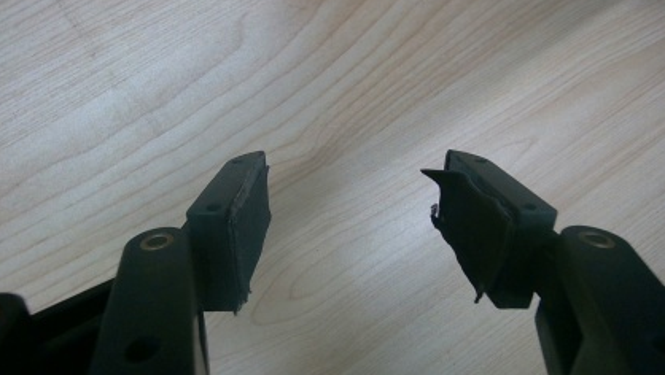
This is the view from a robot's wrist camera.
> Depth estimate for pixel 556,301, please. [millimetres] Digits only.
71
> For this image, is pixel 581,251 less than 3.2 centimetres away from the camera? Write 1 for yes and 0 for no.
0
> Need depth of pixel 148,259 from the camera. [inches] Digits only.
2.7
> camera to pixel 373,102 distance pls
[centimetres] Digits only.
17.8
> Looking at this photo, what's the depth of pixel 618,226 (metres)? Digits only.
0.191
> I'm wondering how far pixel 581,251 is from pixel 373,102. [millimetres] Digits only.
126
